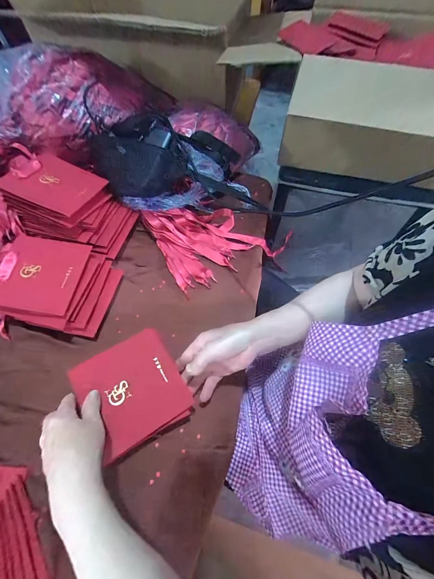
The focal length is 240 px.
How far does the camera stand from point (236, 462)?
0.382m

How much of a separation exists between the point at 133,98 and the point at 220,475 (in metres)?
0.837

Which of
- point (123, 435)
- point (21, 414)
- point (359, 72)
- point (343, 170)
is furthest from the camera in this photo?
point (343, 170)

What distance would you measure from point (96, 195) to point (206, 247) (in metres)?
0.252

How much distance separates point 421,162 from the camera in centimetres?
63.4

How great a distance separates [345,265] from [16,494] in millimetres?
1155

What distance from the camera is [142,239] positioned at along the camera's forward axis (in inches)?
21.39

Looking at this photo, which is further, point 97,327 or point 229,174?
point 229,174

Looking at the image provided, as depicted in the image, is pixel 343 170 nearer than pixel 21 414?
No

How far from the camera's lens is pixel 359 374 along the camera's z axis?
260mm

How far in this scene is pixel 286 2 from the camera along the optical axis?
127.1cm

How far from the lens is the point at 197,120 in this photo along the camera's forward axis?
57.3cm

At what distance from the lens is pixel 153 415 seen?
0.344 metres

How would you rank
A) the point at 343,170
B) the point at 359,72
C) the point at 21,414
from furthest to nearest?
1. the point at 343,170
2. the point at 359,72
3. the point at 21,414

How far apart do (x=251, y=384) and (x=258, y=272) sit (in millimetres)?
226

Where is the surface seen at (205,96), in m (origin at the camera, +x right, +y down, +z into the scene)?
(-0.047, -0.736, 0.932)

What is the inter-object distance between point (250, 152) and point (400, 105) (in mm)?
340

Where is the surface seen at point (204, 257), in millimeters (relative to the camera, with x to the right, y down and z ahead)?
(-27, -68, 515)

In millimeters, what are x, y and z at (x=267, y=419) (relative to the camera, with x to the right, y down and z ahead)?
(84, 220, 406)

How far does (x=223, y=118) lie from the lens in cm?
60.2

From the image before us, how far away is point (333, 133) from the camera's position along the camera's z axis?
61.3 centimetres

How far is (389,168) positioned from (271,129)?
1162 millimetres

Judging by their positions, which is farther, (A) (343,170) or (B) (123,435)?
(A) (343,170)
